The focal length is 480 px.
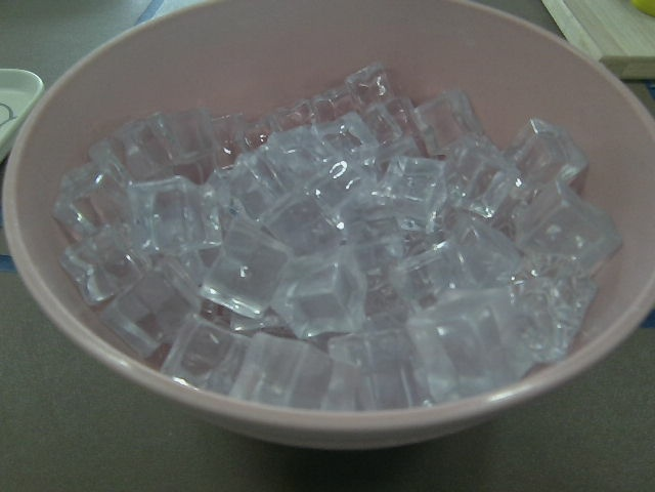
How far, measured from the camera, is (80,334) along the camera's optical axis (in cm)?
10.4

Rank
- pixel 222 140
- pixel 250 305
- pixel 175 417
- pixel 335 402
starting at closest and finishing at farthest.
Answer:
1. pixel 335 402
2. pixel 250 305
3. pixel 175 417
4. pixel 222 140

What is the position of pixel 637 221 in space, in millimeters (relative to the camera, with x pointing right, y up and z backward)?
(95, 8, -146)

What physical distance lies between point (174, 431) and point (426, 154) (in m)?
0.160

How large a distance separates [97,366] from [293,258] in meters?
0.105

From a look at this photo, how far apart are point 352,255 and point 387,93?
3.67 inches

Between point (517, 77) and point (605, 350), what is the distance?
133mm

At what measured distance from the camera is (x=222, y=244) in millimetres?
162

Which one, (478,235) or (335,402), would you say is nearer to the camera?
(335,402)

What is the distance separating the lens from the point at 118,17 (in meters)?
0.409

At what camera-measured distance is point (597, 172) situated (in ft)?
0.556

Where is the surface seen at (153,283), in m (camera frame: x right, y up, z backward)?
(-0.055, -0.011, -0.149)

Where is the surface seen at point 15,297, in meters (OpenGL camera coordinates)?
(-0.149, -0.023, -0.226)

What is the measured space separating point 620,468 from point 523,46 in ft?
0.550

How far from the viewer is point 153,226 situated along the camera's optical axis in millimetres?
158

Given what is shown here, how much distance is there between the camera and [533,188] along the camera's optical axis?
0.608 ft

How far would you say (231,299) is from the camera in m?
0.157

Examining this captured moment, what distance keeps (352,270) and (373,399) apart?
5.0cm

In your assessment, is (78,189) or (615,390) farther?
(615,390)

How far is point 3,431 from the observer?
0.611ft

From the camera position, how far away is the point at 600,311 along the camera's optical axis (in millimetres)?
135

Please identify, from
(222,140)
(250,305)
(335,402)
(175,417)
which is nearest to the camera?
(335,402)

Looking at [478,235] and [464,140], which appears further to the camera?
[464,140]
